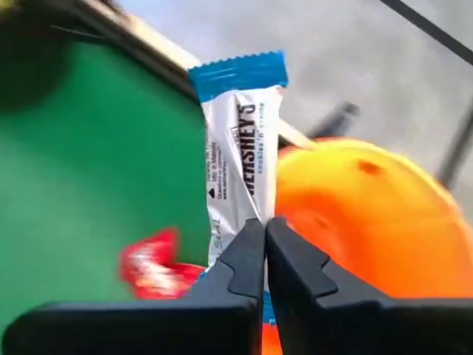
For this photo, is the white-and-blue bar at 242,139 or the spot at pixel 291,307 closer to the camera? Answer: spot at pixel 291,307
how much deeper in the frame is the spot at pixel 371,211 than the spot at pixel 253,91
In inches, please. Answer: 6.6
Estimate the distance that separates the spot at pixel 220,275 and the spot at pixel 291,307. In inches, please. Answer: 0.7
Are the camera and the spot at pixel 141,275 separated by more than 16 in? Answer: No.
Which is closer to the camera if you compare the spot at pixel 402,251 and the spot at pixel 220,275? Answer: spot at pixel 220,275
